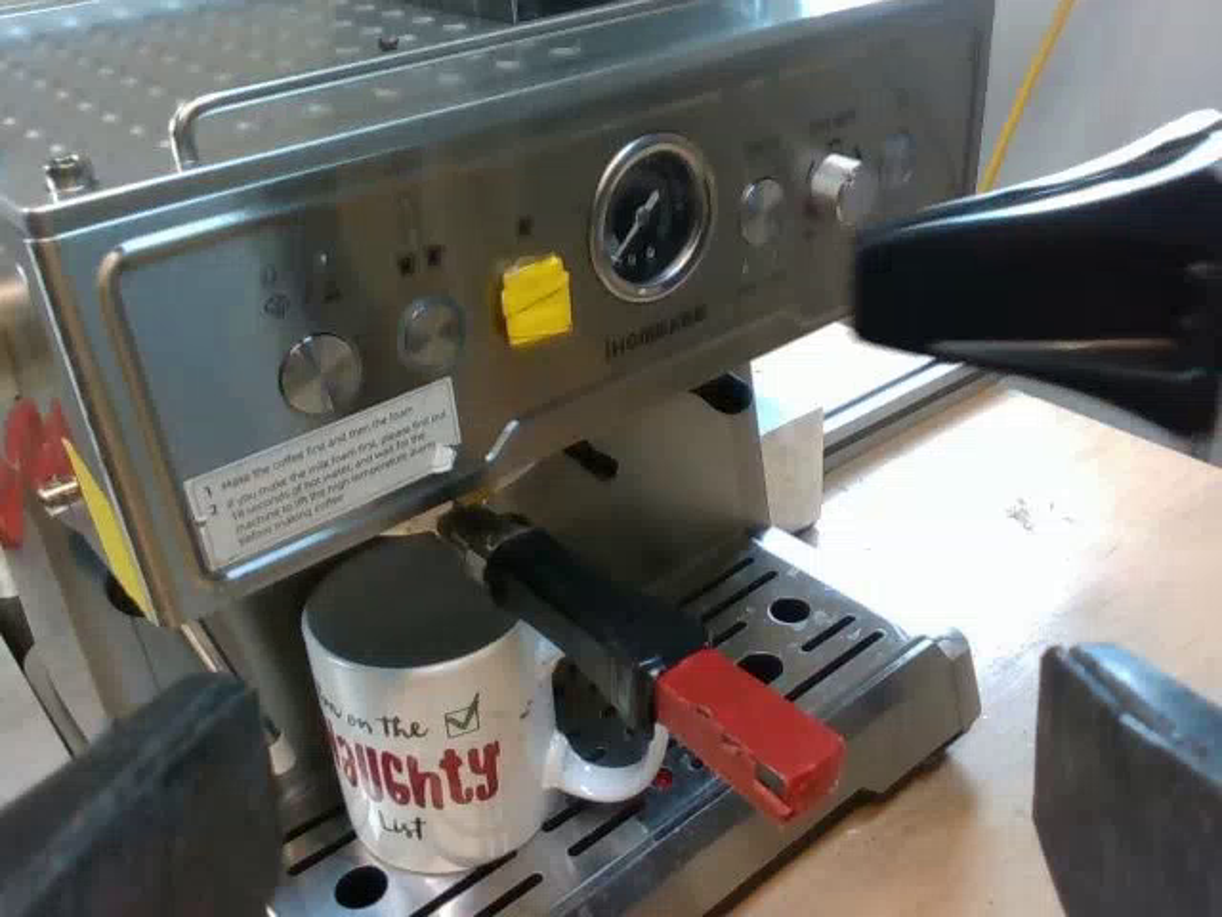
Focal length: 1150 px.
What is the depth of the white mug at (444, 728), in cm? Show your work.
True size ≈ 11.3 cm
Edges: (305, 612), (545, 813)
Size in the image = √((545 − 305)² + (813 − 612)²) = 313 px
Depth = focal length × true size / size in the image = 1150 × 11.3 / 313 = 41.5 cm
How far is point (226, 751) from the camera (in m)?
0.109
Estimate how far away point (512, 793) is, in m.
0.404
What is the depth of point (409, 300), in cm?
27.6
